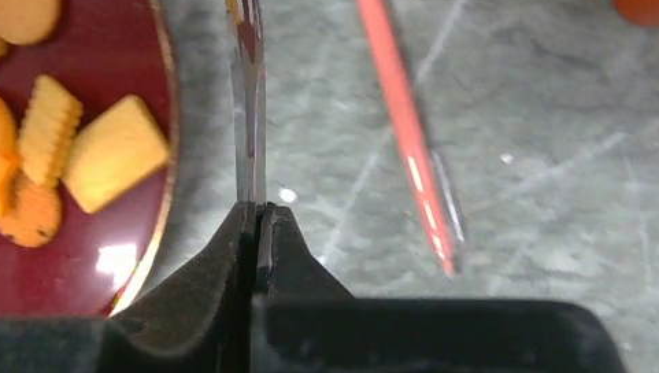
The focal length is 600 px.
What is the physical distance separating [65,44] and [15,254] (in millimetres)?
114

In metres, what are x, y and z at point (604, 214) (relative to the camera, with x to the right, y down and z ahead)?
(0.115, 0.011, 0.259)

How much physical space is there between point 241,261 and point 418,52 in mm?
176

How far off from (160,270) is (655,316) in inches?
8.84

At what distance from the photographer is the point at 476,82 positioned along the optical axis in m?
0.255

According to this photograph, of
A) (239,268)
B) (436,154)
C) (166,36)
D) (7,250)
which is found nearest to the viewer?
(239,268)

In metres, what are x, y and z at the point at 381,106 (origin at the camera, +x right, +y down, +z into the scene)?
(0.022, -0.036, 0.263)

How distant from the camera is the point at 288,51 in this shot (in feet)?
0.864

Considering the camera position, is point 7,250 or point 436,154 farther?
point 7,250

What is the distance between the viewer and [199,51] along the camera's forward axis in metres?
0.269

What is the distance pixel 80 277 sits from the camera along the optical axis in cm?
30.1

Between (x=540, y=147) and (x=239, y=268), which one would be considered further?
(x=540, y=147)

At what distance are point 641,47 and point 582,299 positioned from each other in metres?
0.108

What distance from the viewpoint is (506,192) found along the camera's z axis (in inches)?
10.34

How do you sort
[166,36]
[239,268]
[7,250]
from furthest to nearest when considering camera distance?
[7,250]
[166,36]
[239,268]

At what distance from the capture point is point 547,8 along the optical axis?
0.244 metres

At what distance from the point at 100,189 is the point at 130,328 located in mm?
222

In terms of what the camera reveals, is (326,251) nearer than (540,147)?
No

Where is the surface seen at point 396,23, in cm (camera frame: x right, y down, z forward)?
(2.8, -7.0, 25.4)

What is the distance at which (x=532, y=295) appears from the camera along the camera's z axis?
27.1 centimetres

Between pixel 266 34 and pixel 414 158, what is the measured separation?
0.281 feet

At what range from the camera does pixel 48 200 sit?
0.286 m

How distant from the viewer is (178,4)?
26.6cm
